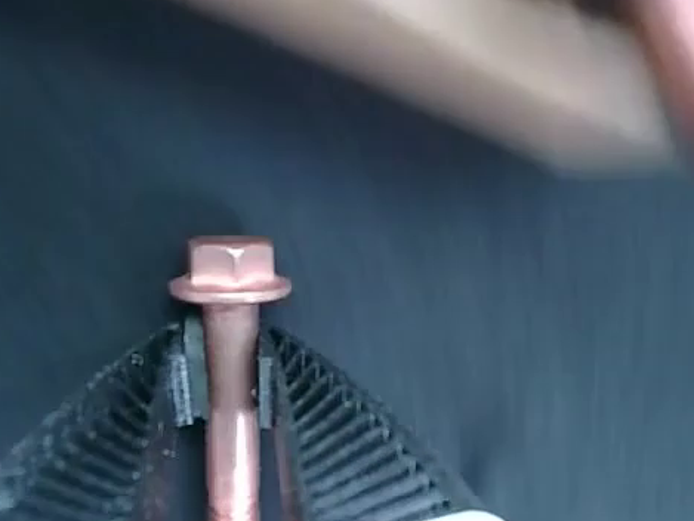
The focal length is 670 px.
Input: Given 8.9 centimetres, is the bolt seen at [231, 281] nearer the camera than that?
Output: nope
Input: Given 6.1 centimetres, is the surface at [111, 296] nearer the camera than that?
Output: nope
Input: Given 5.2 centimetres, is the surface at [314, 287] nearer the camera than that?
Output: nope
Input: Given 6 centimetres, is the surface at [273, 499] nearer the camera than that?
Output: nope
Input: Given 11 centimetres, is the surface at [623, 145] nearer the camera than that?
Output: nope
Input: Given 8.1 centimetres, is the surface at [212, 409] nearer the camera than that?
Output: nope
